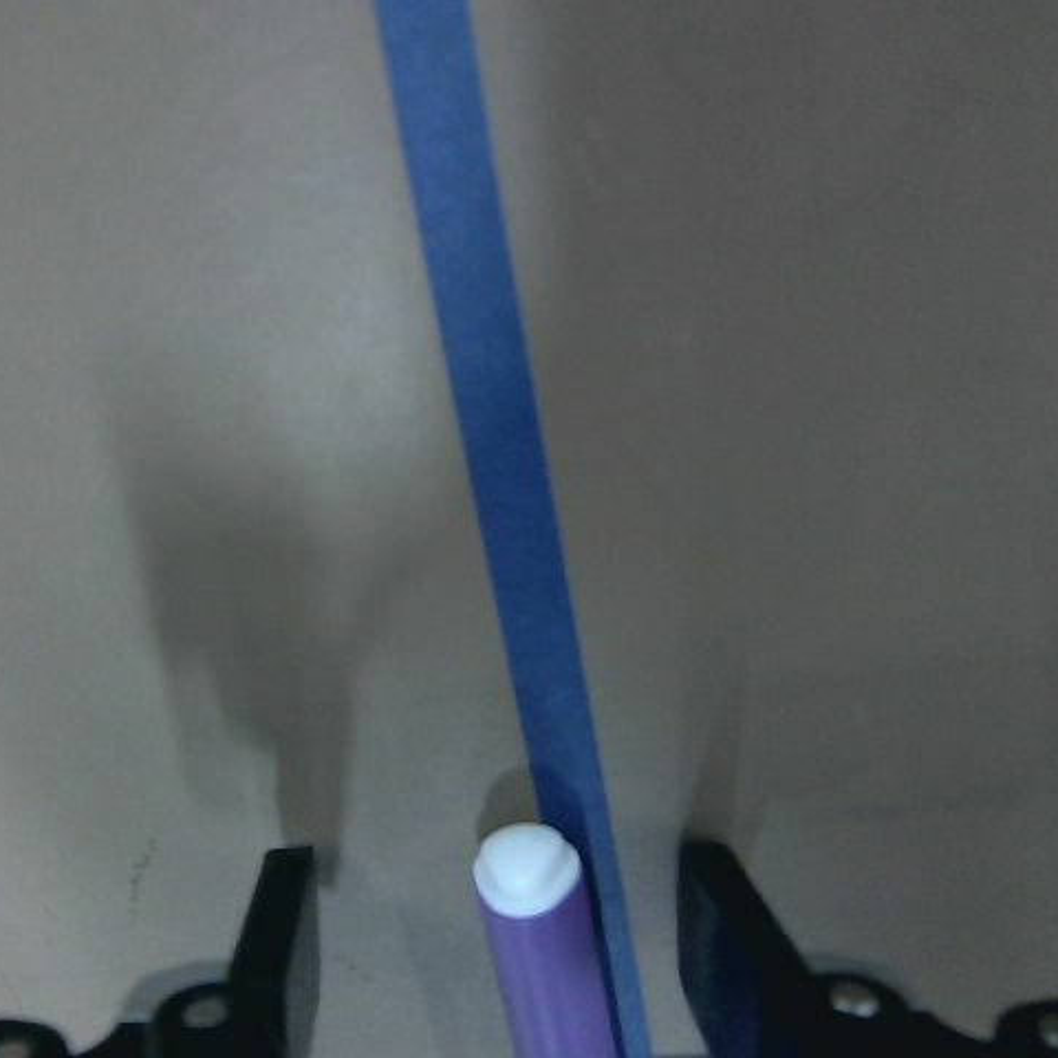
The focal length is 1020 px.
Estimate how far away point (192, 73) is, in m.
0.117
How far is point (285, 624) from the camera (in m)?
0.143
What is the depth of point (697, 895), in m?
0.143
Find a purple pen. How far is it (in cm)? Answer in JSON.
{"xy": [534, 902], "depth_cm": 14.1}
